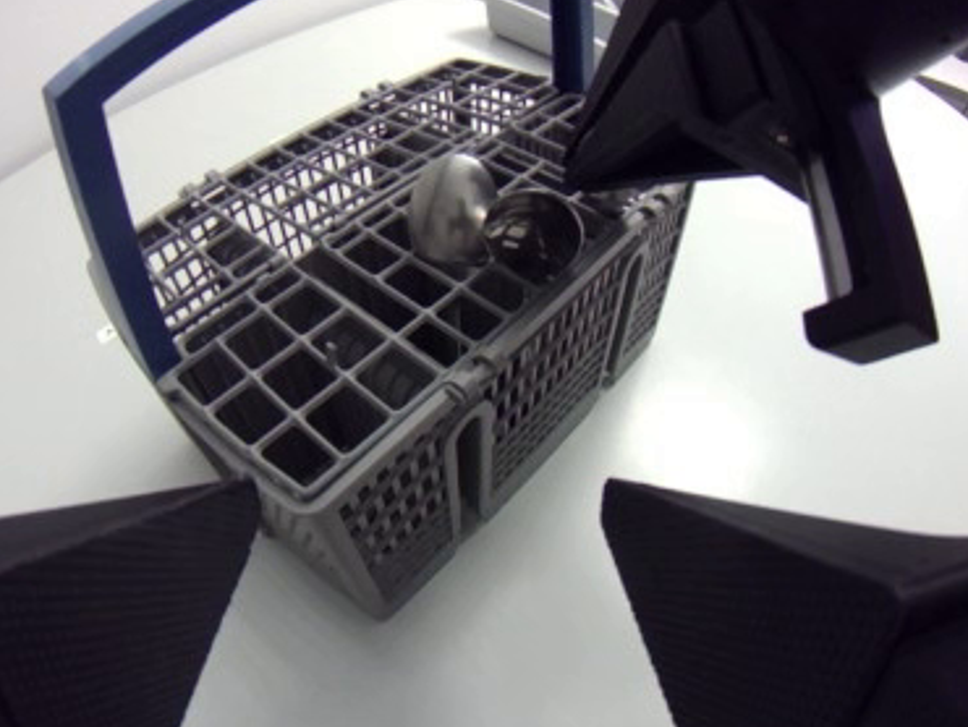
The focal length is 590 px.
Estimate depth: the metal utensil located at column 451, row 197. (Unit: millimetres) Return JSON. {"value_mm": 171}
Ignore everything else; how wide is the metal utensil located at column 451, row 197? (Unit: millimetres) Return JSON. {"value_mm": 22}
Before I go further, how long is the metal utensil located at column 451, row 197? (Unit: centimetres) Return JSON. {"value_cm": 3}
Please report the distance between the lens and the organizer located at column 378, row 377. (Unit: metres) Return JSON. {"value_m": 0.16}
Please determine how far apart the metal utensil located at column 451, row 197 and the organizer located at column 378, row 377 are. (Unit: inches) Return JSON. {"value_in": 2}
